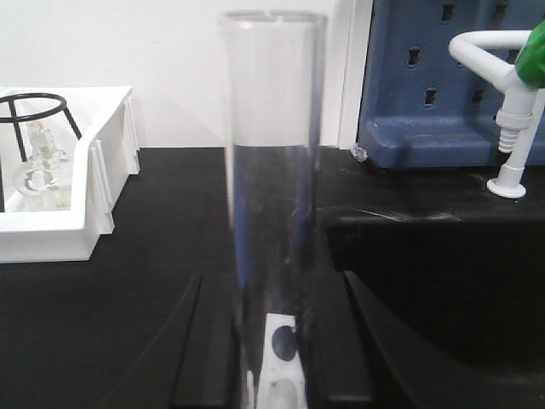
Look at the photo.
Of the two, point 106,342 and point 382,290, which is closest to the camera? Answer: point 106,342
In three-dimensional space, how far apart are point 523,106 and point 255,114? Answer: 11.9 inches
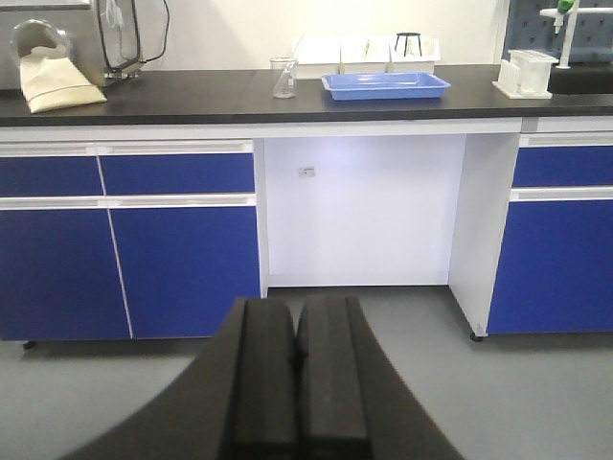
Of the two, point 421,65 and point 120,238, which is closest to the camera? Answer: point 120,238
In three-dimensional space, how far apart are point 105,425 and point 120,238? Answer: 18.9 inches
